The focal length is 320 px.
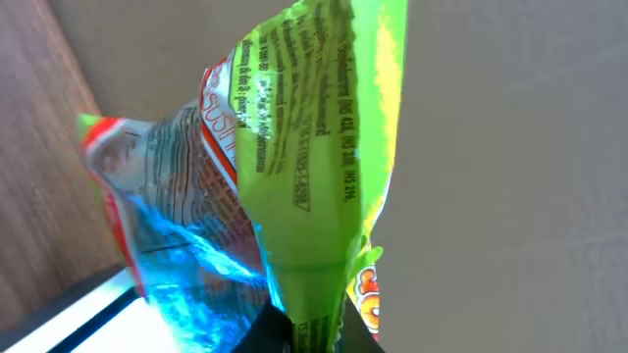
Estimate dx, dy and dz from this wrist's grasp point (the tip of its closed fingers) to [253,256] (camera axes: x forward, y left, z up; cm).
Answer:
(0.1, 1.7, 1.1)

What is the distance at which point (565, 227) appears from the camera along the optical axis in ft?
0.51

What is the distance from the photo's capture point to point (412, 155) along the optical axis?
0.570 ft

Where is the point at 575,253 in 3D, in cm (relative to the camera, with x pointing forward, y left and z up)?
(15.8, -13.3, -3.9)

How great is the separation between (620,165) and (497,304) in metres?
0.09

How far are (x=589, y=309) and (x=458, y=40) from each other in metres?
0.15

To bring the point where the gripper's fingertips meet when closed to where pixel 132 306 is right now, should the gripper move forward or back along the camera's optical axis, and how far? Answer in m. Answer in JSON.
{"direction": "forward", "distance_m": 0.039}

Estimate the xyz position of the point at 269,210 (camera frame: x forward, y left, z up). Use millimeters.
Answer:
(71, 9, -8)

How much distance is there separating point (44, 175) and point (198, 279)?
156 mm

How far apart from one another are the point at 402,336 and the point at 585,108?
161 mm

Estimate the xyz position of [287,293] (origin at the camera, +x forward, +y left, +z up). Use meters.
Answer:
(0.070, 0.005, -0.026)

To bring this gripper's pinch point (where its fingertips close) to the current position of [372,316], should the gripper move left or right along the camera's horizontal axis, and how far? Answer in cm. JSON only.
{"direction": "right", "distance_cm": 2.0}

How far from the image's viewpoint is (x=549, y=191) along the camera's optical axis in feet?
0.51

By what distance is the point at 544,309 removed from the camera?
0.556 ft

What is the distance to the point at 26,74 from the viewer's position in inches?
7.97

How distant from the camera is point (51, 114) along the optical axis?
0.683 ft

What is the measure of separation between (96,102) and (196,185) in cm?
20.3

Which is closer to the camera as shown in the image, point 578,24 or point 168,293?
point 168,293

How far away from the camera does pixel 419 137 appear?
0.17 meters

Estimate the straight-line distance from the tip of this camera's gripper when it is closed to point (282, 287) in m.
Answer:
0.03

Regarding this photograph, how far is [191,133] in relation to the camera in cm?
9.7

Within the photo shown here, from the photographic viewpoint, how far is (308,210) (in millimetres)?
68

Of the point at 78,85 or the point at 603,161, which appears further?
the point at 78,85

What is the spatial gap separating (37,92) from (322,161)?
23.2 cm

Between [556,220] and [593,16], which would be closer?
[593,16]

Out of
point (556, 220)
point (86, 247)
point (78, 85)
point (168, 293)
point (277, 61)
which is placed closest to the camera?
point (277, 61)

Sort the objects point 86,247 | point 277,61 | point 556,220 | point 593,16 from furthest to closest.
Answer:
point 86,247
point 556,220
point 593,16
point 277,61
